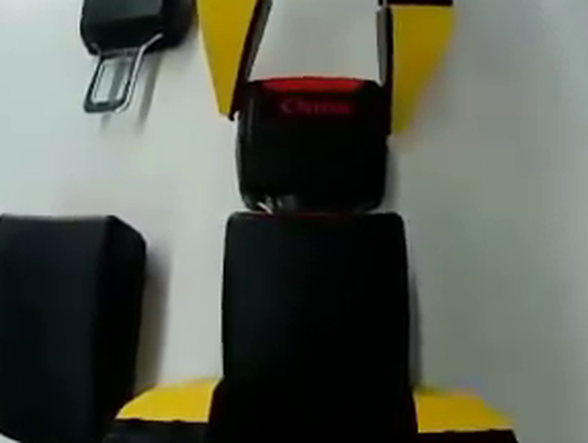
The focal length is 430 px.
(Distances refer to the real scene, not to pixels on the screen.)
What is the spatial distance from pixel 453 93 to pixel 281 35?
82 mm

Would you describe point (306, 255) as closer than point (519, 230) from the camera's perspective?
Yes

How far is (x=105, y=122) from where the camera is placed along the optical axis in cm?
17.1

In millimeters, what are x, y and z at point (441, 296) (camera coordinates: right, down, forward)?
(50, 26, 141)

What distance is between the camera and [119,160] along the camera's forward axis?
0.16 m

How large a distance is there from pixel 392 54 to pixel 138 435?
5.17 inches

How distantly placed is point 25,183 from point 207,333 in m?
0.10

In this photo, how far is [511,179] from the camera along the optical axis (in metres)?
0.16

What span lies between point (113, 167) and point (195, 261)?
5.4cm

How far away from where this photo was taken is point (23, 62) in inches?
7.38

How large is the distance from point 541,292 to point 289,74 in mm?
134

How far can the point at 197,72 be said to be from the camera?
0.585 feet

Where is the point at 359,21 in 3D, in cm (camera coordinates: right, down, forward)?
(3.1, -9.4, 18.8)

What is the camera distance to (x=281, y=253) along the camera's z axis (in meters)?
0.12

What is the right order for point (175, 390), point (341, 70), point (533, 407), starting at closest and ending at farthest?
point (175, 390)
point (533, 407)
point (341, 70)

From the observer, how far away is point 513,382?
5.06 inches

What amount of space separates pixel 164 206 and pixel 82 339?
6.1 centimetres

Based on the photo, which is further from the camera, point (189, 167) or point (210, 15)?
point (189, 167)

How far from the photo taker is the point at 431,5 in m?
0.12

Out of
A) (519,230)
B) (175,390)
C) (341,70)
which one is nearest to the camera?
(175,390)

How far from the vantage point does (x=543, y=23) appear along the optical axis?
0.622ft

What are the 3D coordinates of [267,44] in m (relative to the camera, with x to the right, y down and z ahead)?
(-0.012, -0.079, 0.184)

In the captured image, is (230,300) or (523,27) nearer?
(230,300)
